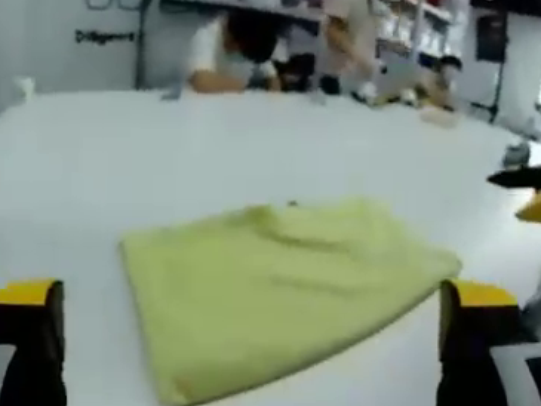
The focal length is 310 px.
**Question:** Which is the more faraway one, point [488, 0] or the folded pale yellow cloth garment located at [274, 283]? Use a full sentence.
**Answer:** Out of point [488, 0] and the folded pale yellow cloth garment located at [274, 283], the one further from the camera is point [488, 0].

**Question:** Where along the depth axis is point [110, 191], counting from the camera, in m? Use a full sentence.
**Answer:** Point [110, 191] has a depth from the camera of 0.409 m.

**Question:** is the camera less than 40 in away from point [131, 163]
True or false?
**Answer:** true

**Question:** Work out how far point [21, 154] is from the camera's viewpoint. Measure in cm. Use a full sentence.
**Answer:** Point [21, 154] is at a depth of 44.6 cm.

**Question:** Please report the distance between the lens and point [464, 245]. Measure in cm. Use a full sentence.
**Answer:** The camera is separated from point [464, 245] by 41.1 cm.

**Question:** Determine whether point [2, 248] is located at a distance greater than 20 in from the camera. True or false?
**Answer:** false

